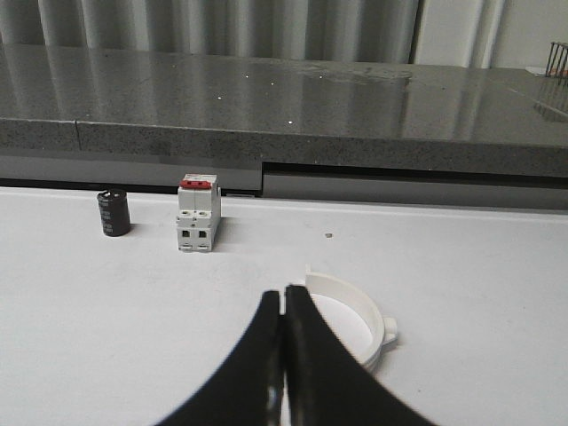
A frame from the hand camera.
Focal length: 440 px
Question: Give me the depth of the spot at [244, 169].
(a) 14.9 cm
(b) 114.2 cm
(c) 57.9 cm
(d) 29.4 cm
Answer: (c)

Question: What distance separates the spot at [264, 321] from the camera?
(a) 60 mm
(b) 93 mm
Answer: (b)

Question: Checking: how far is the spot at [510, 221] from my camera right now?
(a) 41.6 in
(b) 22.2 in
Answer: (b)

